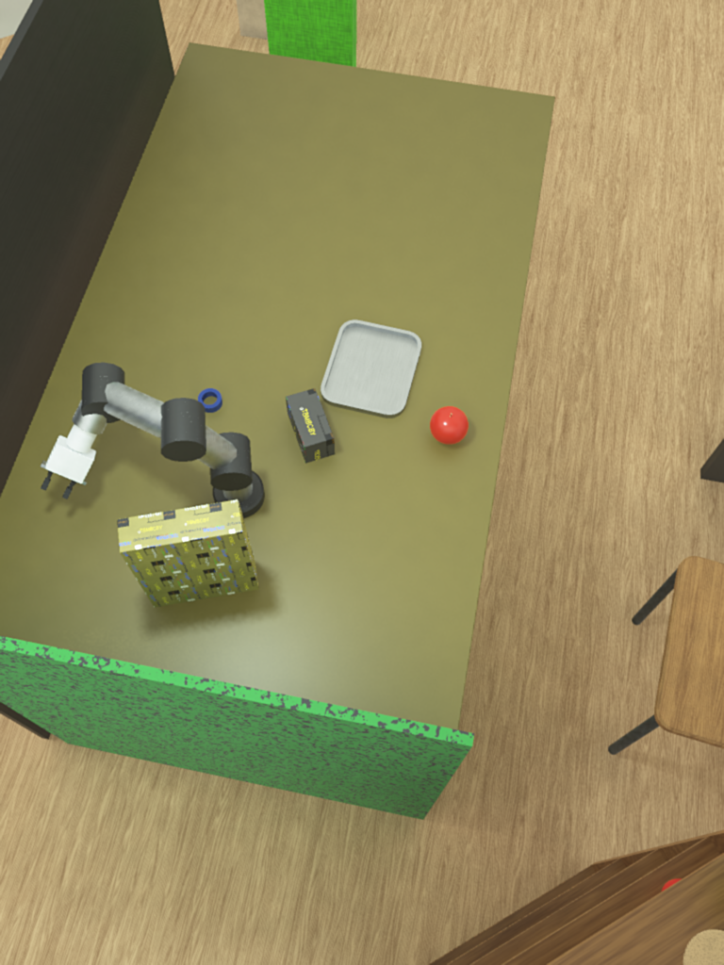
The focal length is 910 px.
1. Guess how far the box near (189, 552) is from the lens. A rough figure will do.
Roughly 1.5 m from the viewpoint.
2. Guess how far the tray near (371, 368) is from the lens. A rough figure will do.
Roughly 1.9 m from the viewpoint.
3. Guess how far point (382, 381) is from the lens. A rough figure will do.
Roughly 1.9 m from the viewpoint.
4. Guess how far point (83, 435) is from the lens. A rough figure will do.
Roughly 1.6 m from the viewpoint.
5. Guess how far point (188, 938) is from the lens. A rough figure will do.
Roughly 2.3 m from the viewpoint.
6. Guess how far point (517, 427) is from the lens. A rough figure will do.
Roughly 2.9 m from the viewpoint.
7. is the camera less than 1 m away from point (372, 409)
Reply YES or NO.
NO
